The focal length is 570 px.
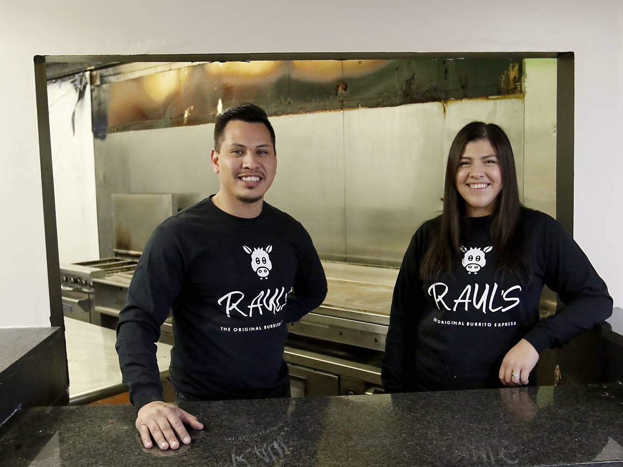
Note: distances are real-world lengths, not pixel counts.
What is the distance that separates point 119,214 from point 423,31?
139 inches

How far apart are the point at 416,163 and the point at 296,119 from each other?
860 mm

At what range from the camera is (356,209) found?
3.43 m

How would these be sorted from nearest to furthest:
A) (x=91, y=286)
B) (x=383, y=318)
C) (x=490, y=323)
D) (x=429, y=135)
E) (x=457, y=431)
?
(x=457, y=431) → (x=490, y=323) → (x=383, y=318) → (x=429, y=135) → (x=91, y=286)

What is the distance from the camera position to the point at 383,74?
3196mm

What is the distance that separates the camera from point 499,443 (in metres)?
1.13

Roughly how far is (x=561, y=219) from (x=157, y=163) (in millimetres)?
3314

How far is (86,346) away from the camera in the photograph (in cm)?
256

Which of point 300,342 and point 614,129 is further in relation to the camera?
point 300,342

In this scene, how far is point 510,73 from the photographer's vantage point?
275cm

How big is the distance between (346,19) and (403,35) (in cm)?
18

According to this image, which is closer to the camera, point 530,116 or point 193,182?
point 530,116

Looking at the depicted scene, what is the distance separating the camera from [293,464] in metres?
1.05

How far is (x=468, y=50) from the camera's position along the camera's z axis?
1.70 m

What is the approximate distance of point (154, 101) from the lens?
438 cm

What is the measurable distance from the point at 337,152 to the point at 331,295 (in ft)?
3.34

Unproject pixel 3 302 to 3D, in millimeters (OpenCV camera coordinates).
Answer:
(-900, 203, 1658)

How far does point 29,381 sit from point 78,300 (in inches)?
110

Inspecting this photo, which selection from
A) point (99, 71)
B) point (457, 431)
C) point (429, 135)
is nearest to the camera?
point (457, 431)

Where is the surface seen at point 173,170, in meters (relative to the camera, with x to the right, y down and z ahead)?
(-1.05, -0.48, 4.32)

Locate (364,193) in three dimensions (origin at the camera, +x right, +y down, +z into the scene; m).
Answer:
(0.32, -0.24, 3.38)

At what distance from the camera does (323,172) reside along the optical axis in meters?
3.54

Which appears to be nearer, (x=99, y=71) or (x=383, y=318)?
(x=383, y=318)
